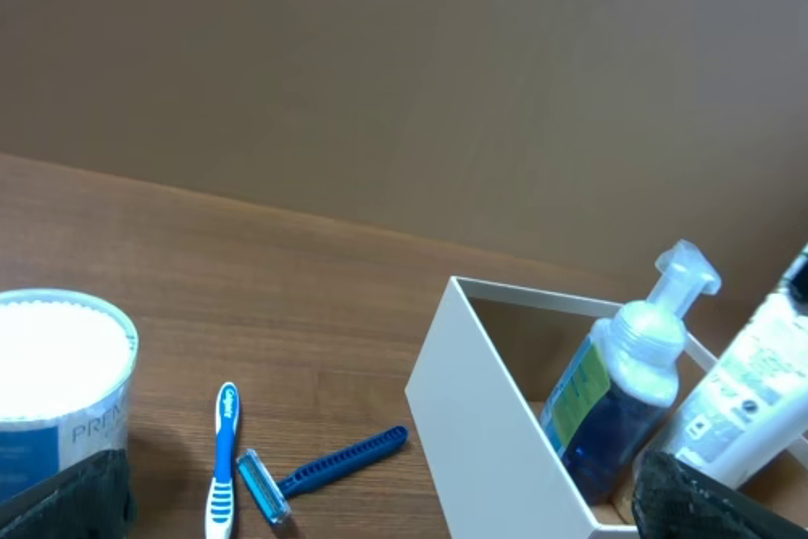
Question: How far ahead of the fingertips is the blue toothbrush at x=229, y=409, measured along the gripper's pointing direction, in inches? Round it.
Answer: 7 inches forward.

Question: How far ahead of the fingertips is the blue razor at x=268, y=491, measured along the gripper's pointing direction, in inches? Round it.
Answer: 5 inches forward.

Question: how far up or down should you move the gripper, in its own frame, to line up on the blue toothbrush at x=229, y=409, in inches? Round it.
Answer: It's 5 inches down.

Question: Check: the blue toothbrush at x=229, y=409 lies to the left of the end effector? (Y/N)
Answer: Y

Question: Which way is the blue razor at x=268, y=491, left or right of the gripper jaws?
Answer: I'm going with left.

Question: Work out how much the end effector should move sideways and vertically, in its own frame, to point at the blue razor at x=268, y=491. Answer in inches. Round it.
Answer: Go 2 inches left and 5 inches down.

